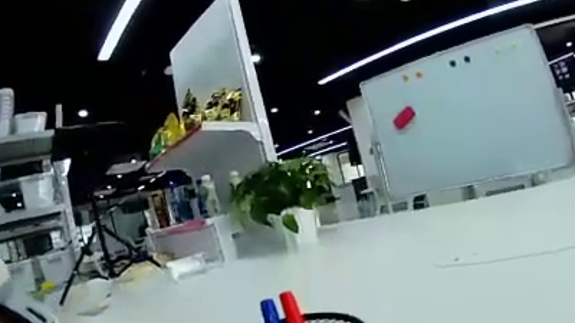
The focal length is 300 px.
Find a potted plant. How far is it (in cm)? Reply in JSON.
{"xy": [282, 194], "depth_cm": 94.9}
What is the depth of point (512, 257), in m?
0.369
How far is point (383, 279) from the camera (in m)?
0.483
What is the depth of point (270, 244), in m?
1.177
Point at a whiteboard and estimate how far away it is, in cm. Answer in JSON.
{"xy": [489, 119], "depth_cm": 103.6}
